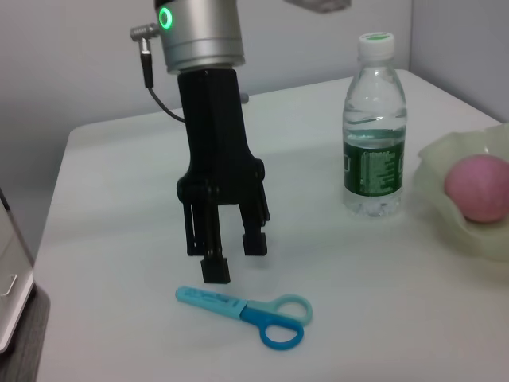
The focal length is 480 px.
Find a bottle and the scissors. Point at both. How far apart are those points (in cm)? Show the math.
Bottle: at (373, 126), depth ≈ 45.5 cm
Scissors: at (247, 307), depth ≈ 40.7 cm
Offset across the image ≈ 19.7 cm
Depth offset = 45.5 - 40.7 = 4.8 cm
Total distance = sqrt(offset across the image^2 + depth offset^2) = sqrt(19.7^2 + 4.8^2) = 20.3 cm
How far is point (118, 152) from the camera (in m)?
0.712
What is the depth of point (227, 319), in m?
0.405
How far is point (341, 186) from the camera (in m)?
0.569
